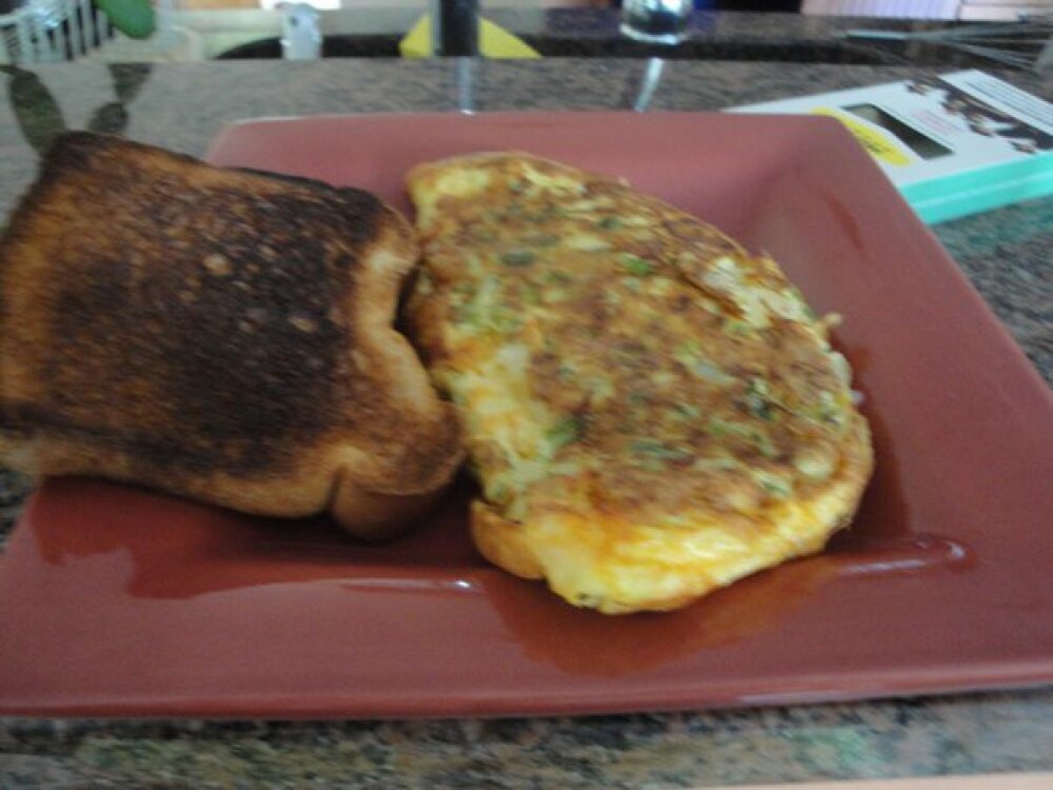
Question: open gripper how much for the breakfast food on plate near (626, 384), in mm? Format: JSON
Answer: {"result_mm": 111}

